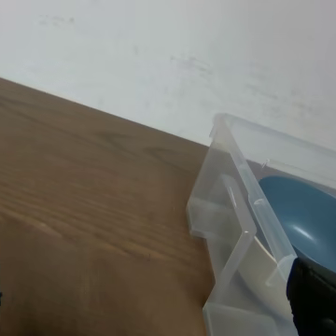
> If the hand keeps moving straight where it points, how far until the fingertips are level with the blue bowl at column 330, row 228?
About 22.7 centimeters.
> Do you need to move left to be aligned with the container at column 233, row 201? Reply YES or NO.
NO.
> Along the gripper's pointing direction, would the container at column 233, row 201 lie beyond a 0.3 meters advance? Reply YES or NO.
NO.
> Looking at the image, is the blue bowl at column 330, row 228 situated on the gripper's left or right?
Right.
